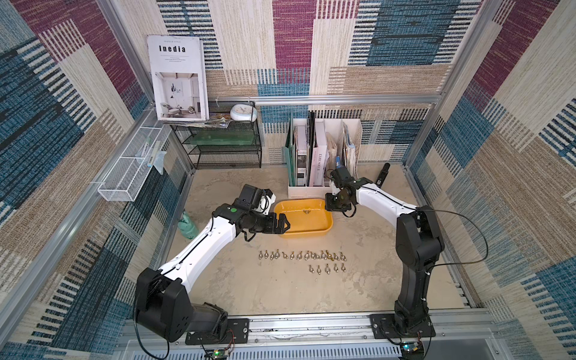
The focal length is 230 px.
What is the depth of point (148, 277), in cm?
42.0
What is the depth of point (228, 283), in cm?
85.1
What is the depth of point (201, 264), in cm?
47.2
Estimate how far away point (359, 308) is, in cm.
79.6
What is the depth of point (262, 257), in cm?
90.9
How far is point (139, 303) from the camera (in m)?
0.424
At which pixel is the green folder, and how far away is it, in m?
(290, 148), 0.864 m
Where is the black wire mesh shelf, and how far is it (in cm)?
(237, 144), 94.7 cm
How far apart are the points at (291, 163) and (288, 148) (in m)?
0.078
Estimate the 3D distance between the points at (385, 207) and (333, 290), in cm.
41.3
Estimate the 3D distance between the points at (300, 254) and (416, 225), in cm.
46.9
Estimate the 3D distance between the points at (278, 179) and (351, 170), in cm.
36.3
